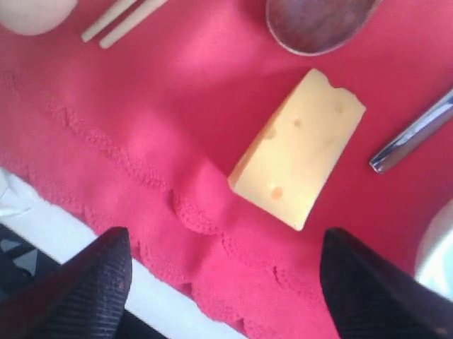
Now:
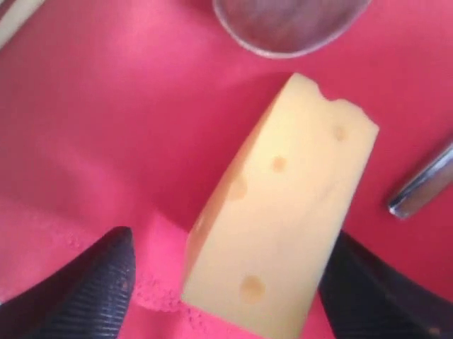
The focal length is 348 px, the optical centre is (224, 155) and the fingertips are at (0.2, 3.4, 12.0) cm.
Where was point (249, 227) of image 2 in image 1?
[276, 156]
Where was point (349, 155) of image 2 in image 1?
[343, 122]
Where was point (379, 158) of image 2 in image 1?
[364, 129]
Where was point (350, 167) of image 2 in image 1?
[343, 129]
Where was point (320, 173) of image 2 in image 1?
[323, 131]
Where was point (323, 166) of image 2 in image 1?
[325, 127]
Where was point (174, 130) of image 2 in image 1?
[227, 102]
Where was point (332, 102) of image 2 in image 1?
[336, 88]
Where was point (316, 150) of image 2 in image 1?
[322, 117]
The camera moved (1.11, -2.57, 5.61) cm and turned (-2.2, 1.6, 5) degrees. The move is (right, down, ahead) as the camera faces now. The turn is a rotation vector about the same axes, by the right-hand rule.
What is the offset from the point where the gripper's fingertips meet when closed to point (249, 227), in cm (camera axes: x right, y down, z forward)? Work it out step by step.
In image 1: (276, 156)
Lens distortion: small
Corrected for the turn = (276, 156) rotated by (2.2, -1.6, -5) degrees = (265, 139)
Parallax in y = 139 - 227 = -88 px
Pixels from centre = 139 - 155 = -16 px
Depth = (focal length * move down - pixels from centre * move ahead) / parallax = (348 * (-2.57) - (-16) * 5.61) / (-88) = (-894.36 - (-89.76)) / (-88) = -804.6 / (-88) = 9.1 cm
Right of the camera = (x - centre x) * depth / focal length = (249 - 224) * 9.1 / 348 = 0.7 cm
Down from the camera = (y - centre y) * depth / focal length = (227 - 155) * 9.1 / 348 = 1.9 cm
From the fingertips = (right, down, depth) - fingertips = (0.7, 1.9, 9.1) - (0.2, 3.4, 12.0) = (0.5, -1.5, -2.9) cm
Would closing now pinch that exact spot? no
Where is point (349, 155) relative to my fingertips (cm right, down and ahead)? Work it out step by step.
In image 1: (343, 122)
Lens distortion: small
Corrected for the turn = (343, 122) rotated by (2.2, -1.6, -5) degrees = (329, 99)
Parallax in y = 99 - 155 = -56 px
Pixels from centre = 99 - 155 = -56 px
Depth = (focal length * move down - pixels from centre * move ahead) / parallax = (348 * (-2.57) - (-56) * 5.61) / (-56) = (-894.36 - (-314.16)) / (-56) = -580.2 / (-56) = 10.4 cm
Right of the camera = (x - centre x) * depth / focal length = (349 - 224) * 10.4 / 348 = 3.7 cm
Down from the camera = (y - centre y) * depth / focal length = (155 - 155) * 10.4 / 348 = 0.0 cm
From the fingertips = (right, down, depth) - fingertips = (3.7, 0.0, 10.4) - (0.2, 3.4, 12.0) = (3.5, -3.4, -1.6) cm
Would closing now pinch that exact spot? no
